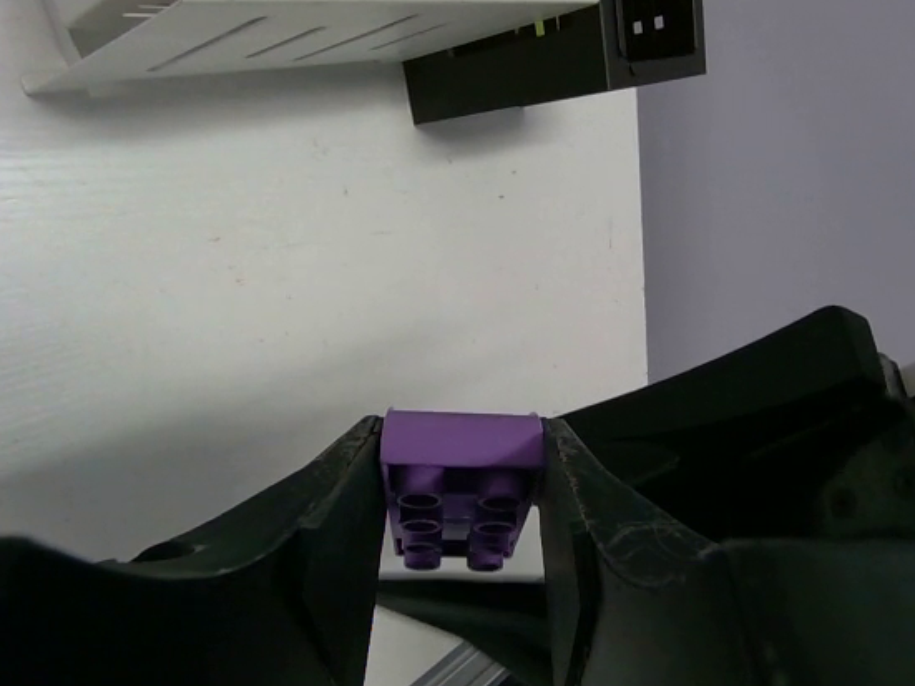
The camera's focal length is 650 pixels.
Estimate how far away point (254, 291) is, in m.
0.313
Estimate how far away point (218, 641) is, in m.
0.056
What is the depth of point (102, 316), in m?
0.263
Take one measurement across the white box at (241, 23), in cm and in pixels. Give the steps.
Real span ≈ 18.5 cm
Edge pixels: (53, 23), (528, 23)
Span in pixels = 528 - 53 = 475 px
